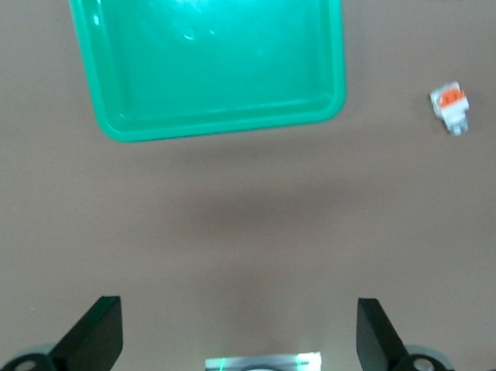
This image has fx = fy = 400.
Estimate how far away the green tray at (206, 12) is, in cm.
50.0
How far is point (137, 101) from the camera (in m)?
0.550
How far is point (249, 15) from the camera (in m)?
0.520
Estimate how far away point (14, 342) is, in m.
0.658
